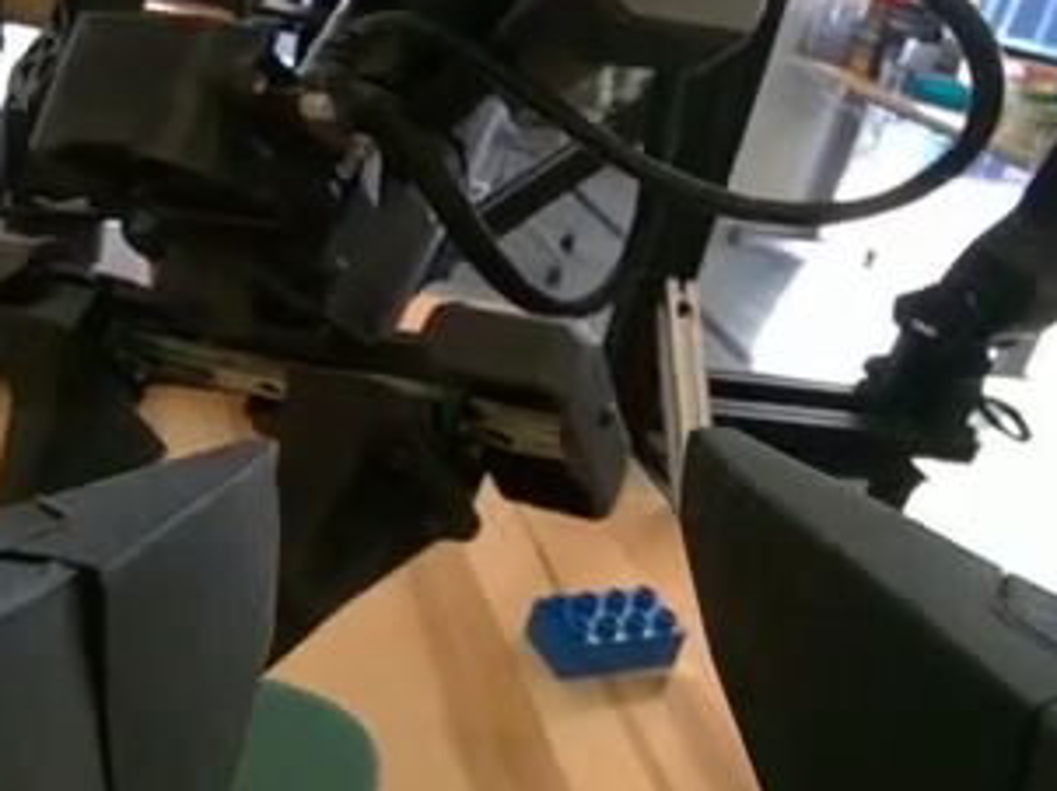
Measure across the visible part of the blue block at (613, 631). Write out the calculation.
Physical span ≈ 6.6 cm
Edges: (531, 640), (677, 625)
Span in the image = √((677 − 531)² + (640 − 625)²) = 147 px
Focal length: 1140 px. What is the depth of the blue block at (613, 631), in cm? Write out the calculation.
Distance from the camera = focal length × physical span ÷ span in the image = 1140 × 6.6 ÷ 147 = 51.2 cm
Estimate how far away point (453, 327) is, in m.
0.228
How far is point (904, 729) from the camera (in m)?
0.068
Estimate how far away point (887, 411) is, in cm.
79.7
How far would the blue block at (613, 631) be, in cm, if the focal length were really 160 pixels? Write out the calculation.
Distance from the camera = focal length × physical span ÷ span in the image = 160 × 6.6 ÷ 147 = 7.2 cm
